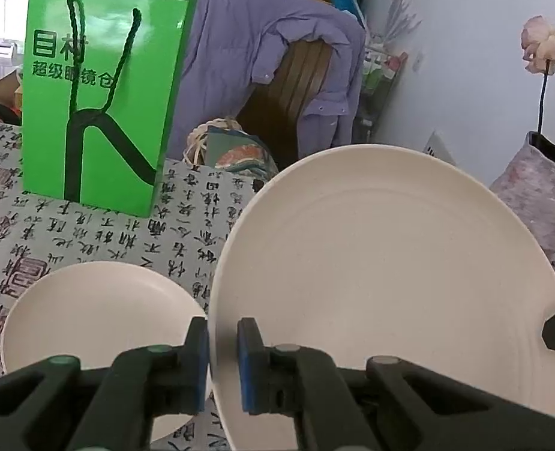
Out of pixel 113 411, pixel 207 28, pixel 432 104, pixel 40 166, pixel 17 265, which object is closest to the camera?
pixel 113 411

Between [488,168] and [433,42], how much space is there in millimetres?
789

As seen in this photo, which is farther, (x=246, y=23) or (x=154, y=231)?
(x=246, y=23)

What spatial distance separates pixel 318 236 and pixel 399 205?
0.05 meters

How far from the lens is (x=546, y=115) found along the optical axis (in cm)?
105.9

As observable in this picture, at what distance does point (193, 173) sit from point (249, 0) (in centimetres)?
65.2

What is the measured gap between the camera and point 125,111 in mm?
479

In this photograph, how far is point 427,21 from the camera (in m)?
1.86

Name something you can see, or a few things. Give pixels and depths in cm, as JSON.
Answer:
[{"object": "cream bowl", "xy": [97, 322], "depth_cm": 43.2}, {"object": "large cream plate", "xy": [385, 274], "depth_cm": 22.5}]

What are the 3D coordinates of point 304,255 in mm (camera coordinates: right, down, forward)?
(12, 14, 207)

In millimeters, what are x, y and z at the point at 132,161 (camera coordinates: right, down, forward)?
(-175, -78, 520)

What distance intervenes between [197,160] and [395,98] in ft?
4.49

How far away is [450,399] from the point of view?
0.08m

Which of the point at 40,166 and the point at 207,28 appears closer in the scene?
the point at 40,166

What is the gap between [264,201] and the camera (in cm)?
19.4

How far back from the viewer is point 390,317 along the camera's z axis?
220 mm

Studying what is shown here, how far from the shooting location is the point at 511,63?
1.24 meters

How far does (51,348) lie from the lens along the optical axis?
1.279 feet
